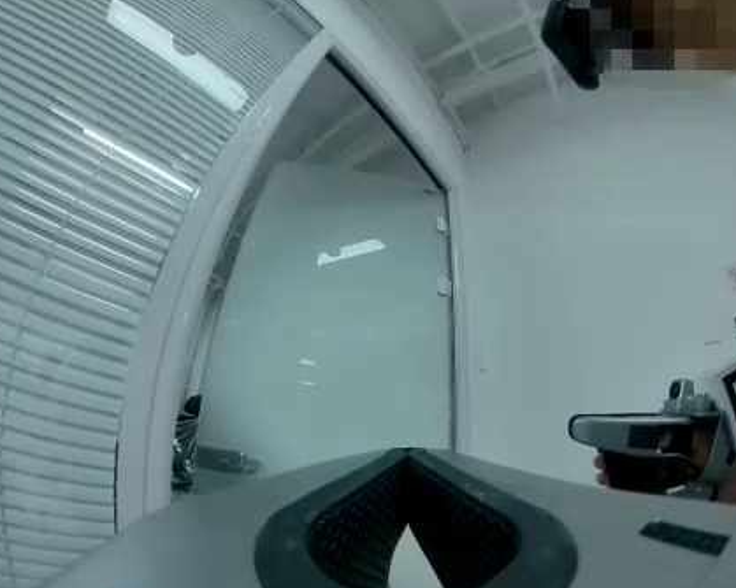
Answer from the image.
excess range of the point at [610, 164] relative to the point at [187, 329]: 67.3 cm
excess range of the point at [445, 169] relative to the point at [573, 313]: 35.0 cm
excess range of the point at [392, 260] relative to the point at [176, 383]: 52.8 cm
the point at [169, 458] depth from viewpoint: 26.2 cm
